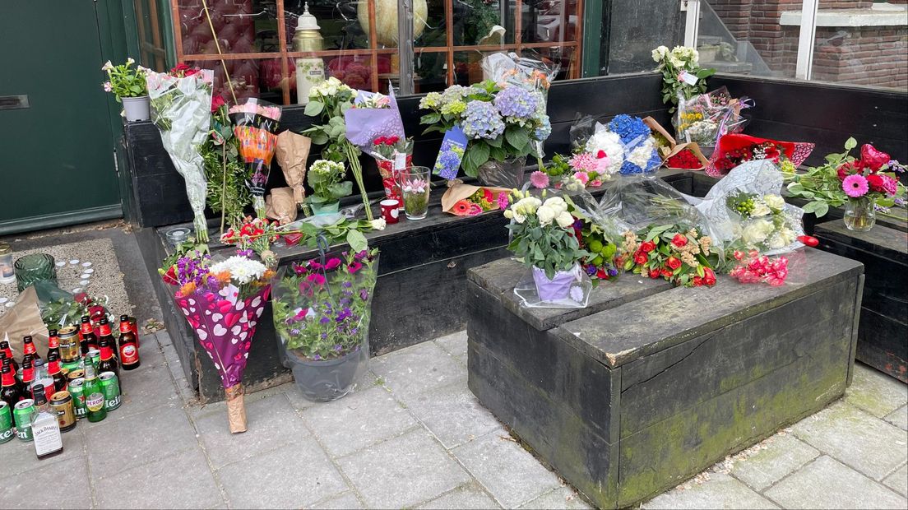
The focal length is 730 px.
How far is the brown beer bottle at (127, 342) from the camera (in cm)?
373.6
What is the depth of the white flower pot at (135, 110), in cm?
370.9
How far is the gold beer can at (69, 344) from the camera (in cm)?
343.2
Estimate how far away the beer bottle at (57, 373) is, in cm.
328.1
